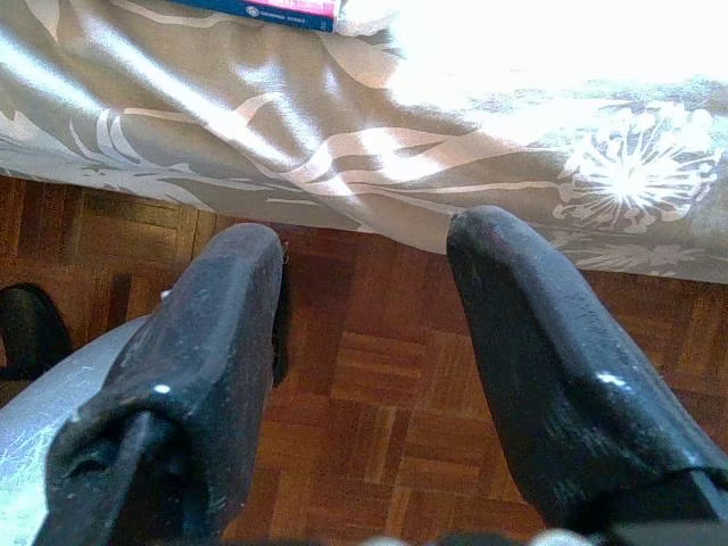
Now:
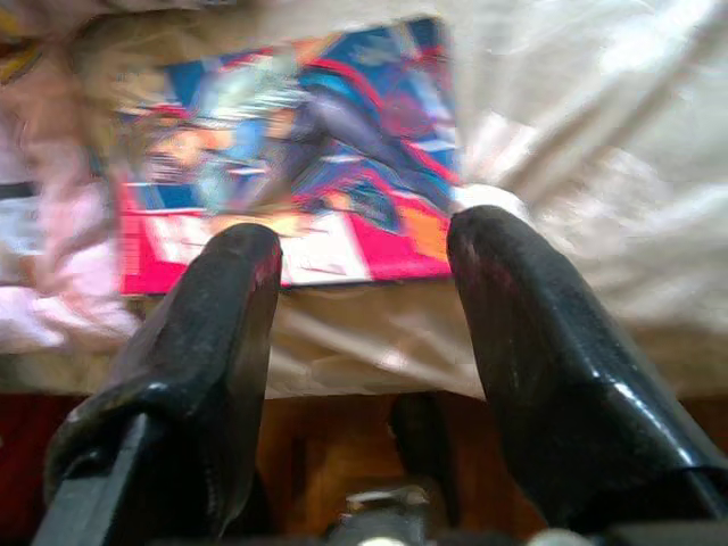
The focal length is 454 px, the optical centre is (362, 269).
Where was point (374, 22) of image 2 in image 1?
out of view
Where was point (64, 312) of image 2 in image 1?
out of view
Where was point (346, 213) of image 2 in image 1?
out of view
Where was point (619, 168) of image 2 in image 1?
out of view
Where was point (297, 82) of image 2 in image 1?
out of view
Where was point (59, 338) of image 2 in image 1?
out of view
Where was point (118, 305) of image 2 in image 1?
out of view
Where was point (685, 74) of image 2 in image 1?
out of view
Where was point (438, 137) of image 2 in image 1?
out of view
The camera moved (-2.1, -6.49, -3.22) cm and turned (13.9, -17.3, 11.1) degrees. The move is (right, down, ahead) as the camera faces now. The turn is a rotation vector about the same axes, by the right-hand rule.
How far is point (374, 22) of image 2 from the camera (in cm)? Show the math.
Match in image 1: out of view, so can't triangulate
Depth ≈ 27.4 cm
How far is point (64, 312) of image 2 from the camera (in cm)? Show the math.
Match in image 1: out of view, so can't triangulate
Depth ≈ 28.3 cm
